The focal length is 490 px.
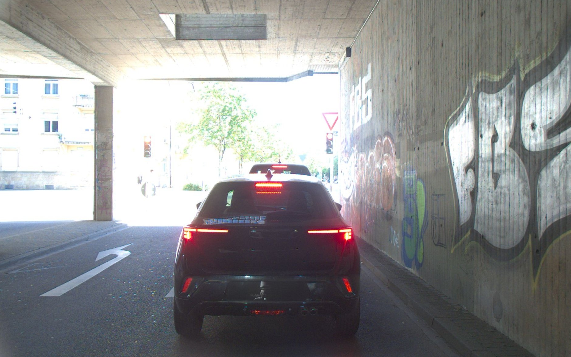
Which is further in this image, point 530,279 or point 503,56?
point 503,56

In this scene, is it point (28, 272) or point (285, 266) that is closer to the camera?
point (285, 266)

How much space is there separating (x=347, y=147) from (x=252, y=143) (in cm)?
4678

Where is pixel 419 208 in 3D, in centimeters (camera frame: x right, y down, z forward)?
(201, 43, 737)

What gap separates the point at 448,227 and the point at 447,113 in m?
1.38

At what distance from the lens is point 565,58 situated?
3.70 meters

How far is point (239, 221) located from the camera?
4.30m

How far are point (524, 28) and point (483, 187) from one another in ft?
5.21

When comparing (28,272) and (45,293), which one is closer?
(45,293)

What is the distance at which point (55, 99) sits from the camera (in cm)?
4716

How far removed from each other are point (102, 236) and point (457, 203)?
9.37 meters

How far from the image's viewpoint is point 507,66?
4.68 meters

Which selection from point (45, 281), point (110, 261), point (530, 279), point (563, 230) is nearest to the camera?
point (563, 230)

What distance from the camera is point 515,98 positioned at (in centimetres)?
448

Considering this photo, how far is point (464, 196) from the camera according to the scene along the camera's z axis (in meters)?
5.66

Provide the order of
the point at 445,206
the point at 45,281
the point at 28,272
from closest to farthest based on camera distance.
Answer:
1. the point at 445,206
2. the point at 45,281
3. the point at 28,272

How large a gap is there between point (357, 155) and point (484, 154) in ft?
24.9

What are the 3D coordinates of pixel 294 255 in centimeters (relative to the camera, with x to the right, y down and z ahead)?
(8, 64, 427)

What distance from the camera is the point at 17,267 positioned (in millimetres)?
8065

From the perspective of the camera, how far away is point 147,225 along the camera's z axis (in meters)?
15.3

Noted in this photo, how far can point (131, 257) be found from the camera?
30.3ft

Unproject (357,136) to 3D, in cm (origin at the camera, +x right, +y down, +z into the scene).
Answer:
(187, -103, 1278)

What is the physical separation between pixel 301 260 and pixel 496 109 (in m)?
2.41
